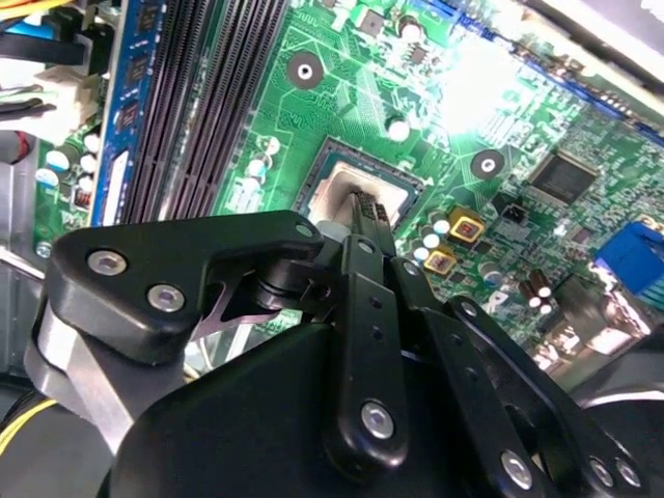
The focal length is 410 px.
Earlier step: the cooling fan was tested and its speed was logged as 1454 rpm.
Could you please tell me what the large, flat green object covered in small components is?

A computer motherboard

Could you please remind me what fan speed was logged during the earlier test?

1454 rpm

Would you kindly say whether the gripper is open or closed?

It looks closed

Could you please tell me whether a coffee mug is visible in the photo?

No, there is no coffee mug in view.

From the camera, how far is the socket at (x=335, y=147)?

5.9in

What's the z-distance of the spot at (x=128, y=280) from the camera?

2.7in

